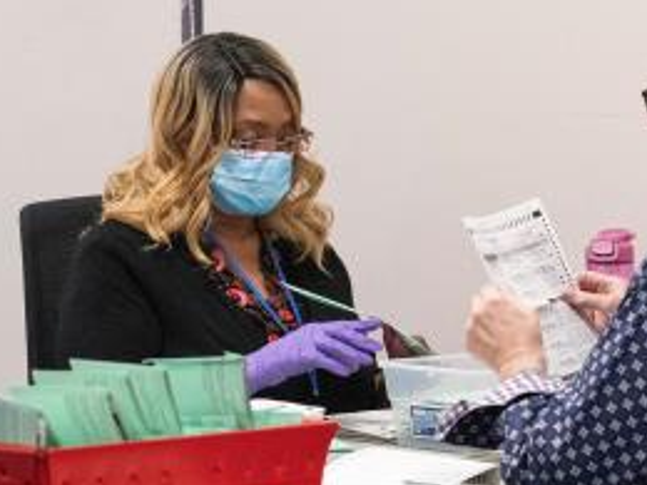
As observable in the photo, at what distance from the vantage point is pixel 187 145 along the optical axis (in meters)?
6.55

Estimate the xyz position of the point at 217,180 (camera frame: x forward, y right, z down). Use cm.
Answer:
(644, -17, -10)

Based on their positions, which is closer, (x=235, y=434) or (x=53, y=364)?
(x=235, y=434)

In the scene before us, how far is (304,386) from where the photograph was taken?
654cm

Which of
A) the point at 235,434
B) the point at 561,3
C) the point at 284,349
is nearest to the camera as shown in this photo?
the point at 235,434

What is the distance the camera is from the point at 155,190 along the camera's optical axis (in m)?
6.51

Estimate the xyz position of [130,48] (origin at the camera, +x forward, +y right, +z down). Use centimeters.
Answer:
(884, -42, -42)

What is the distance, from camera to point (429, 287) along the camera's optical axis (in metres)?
8.07

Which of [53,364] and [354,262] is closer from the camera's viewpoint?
[53,364]

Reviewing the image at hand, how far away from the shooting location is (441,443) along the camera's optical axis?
217 inches

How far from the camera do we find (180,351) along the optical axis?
6.41m

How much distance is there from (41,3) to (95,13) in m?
0.20

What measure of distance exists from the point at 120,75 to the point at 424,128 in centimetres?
105

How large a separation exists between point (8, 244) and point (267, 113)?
9.11 feet

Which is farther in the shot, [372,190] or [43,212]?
[372,190]

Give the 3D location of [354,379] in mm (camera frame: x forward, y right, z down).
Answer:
(6645, 51, 223)

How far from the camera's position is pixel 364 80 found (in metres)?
8.22

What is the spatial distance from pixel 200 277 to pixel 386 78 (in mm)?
1756

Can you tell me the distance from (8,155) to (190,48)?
8.59 ft

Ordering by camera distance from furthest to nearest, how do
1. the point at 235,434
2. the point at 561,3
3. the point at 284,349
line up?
the point at 561,3 → the point at 284,349 → the point at 235,434

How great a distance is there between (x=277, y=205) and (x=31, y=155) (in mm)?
2578

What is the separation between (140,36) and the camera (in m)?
8.82

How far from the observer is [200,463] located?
426 cm
